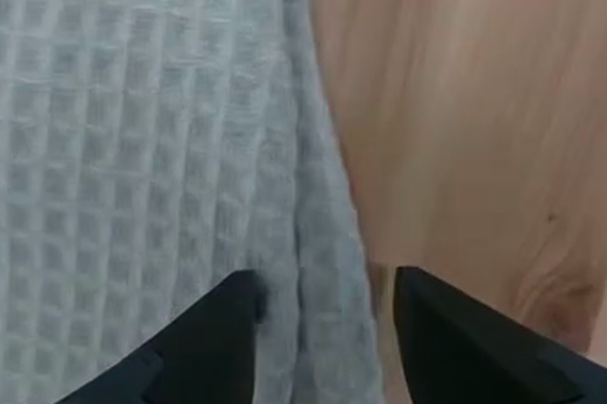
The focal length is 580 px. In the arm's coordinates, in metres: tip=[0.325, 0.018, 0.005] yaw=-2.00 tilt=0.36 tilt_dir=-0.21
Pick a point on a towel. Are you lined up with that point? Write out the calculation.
Towel: at (16, 143)
Going straight down, the gripper lands at: (322, 286)
Error right in the image ~ -0.062 m
Error up in the image ~ 0.031 m
Image right, in the arm's axes = (cos(yaw), sin(yaw)) = (cos(-2.00), sin(-2.00)) = (-0.416, -0.909)
Image up, in the arm's axes = (-sin(yaw), cos(yaw)) = (0.909, -0.416)
Move = error right * image right + error up * image up = -0.062 * (-0.416, -0.909) + 0.031 * (0.909, -0.416) = (0.054, 0.043) m
New position = tip + move = (0.325, 0.018) + (0.054, 0.043) = (0.379, 0.061) m
Length of the move = sqrt(0.054**2 + 0.043**2) = 0.069 m
Lined up (within 0.02 m)? 0.069 >= 0.02, so no
